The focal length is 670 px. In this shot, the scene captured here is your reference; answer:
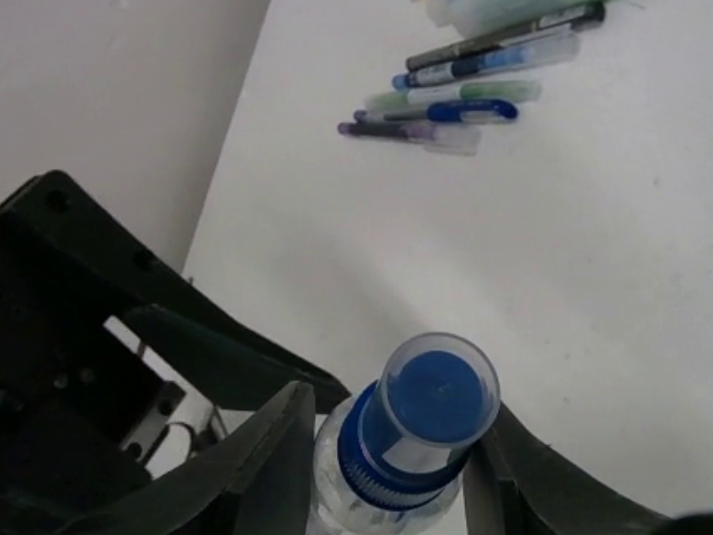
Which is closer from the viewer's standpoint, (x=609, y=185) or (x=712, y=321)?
(x=712, y=321)

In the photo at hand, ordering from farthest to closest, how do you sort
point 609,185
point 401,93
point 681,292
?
point 401,93 → point 609,185 → point 681,292

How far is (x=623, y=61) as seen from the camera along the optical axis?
28.7 centimetres

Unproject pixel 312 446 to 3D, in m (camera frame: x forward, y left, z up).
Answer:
(0.135, 0.009, -0.037)

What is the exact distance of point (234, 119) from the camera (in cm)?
65.5

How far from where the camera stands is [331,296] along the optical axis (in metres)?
0.469

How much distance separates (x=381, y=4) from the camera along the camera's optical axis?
458 mm

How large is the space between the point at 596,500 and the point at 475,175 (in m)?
0.296

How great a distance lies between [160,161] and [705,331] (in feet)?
1.910

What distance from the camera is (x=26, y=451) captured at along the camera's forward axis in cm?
20.1

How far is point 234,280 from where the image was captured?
0.614m

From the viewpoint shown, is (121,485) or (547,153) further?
(547,153)

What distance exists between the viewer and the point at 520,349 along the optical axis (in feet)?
1.037

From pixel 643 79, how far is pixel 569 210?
64mm

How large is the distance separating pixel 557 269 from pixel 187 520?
10.16 inches

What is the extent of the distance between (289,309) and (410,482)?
1.353ft

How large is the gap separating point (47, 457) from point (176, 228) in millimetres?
556

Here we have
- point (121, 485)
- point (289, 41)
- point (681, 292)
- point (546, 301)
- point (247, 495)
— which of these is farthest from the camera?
point (289, 41)

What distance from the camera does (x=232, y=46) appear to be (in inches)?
26.53

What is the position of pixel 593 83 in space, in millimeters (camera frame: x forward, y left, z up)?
(300, -108, 84)

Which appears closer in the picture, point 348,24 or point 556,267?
point 556,267

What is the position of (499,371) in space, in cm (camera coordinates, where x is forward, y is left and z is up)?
(32.6, -7.2, -5.2)

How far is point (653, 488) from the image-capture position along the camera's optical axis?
0.248m
